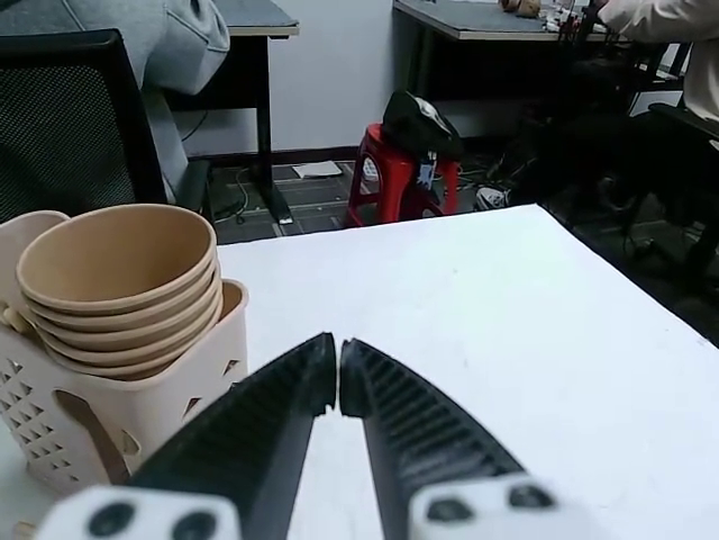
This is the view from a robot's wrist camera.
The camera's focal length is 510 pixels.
Compared with the point at (x=133, y=396), is the point at (x=482, y=277) closer to the camera? Reply YES or NO. NO
Is the point at (x=351, y=110) more than 80 cm from where the picture was taken? Reply YES or NO. YES
At what distance from the camera does the point at (x=92, y=305) appear? 18.2 cm
distance camera the point at (x=475, y=223) 55.0 cm
The point at (x=712, y=43): less than 80 cm from camera? Reply YES or NO. NO
For this image, determine the depth of the point at (x=407, y=243). 52.0 cm
What distance separates the point at (x=712, y=43) from the point at (x=475, y=223)? 85.6 cm
